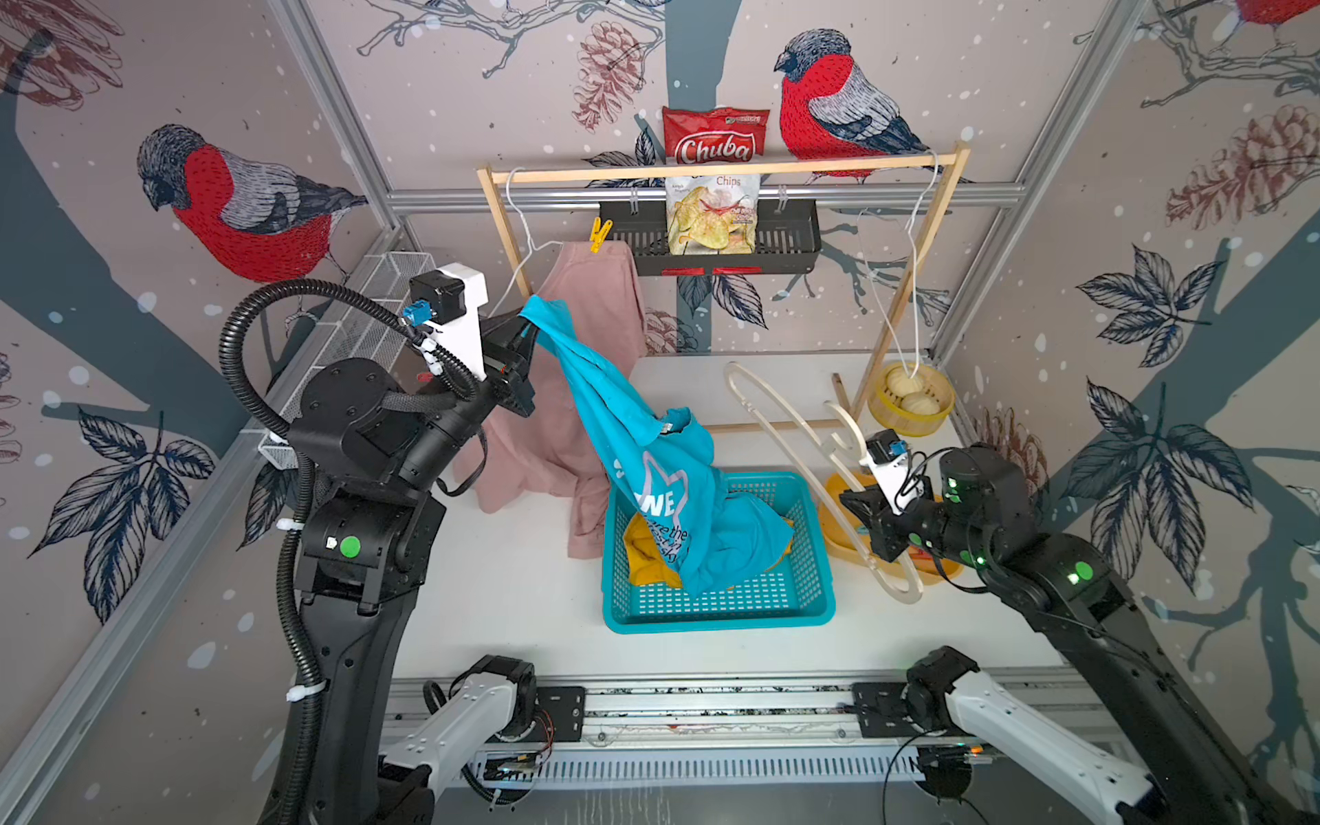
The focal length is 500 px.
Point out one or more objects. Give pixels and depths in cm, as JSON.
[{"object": "yellow t-shirt", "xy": [649, 565], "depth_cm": 85.7}, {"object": "white hanger of pink shirt", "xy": [509, 173], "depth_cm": 61.0}, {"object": "pink-grey t-shirt", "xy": [557, 455], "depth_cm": 91.1}, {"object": "wooden ring hanger", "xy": [845, 443], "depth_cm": 60.9}, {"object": "white wire hanger", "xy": [863, 212], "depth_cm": 102.1}, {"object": "teal t-shirt", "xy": [668, 476], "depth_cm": 69.8}]
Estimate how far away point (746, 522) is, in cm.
84.4
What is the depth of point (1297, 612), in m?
0.561
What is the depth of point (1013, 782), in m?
0.702
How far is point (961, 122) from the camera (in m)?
0.879
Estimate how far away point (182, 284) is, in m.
0.591
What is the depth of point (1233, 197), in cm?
61.0
